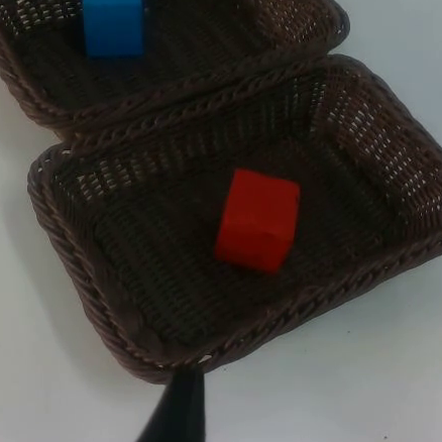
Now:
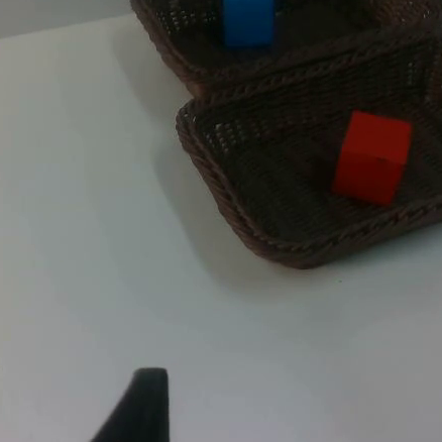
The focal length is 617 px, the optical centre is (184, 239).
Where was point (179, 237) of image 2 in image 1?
[38, 321]
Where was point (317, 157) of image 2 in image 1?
[197, 210]
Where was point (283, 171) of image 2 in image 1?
[159, 229]
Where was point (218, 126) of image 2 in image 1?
[81, 178]
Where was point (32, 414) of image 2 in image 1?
out of view
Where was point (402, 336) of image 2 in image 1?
[291, 438]
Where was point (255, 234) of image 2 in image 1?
[129, 348]
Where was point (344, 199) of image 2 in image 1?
[228, 266]
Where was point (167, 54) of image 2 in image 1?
[13, 85]
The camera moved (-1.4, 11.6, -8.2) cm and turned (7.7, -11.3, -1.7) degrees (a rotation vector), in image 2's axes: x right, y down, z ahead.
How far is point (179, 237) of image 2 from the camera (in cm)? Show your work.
In image 1: (38, 321)
Lens distortion: small
Without the rotation = (38, 321) rotated by (-7.7, 11.3, 1.7) degrees = (157, 402)
Disparity in y = 402 − 237 = 165 px
Pixels from centre = 402 − 239 = 163 px
Depth = (focal length × move down − pixels from centre × move ahead) ÷ disparity = (617 × 11.6 − 163 × (-8.2)) ÷ 165 = (7157.2 − (-1336.6)) ÷ 165 = 8493.8 ÷ 165 = 51.5 cm
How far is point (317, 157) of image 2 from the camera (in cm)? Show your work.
In image 1: (197, 210)
Lens distortion: small
Without the rotation = (197, 210) rotated by (-7.7, 11.3, 1.7) degrees = (321, 296)
Disparity in y = 296 − 157 = 139 px
Pixels from centre = 296 − 239 = 57 px
Depth = (focal length × move down − pixels from centre × move ahead) ÷ disparity = (617 × 11.6 − 57 × (-8.2)) ÷ 139 = (7157.2 − (-467.4)) ÷ 139 = 7624.6 ÷ 139 = 54.9 cm
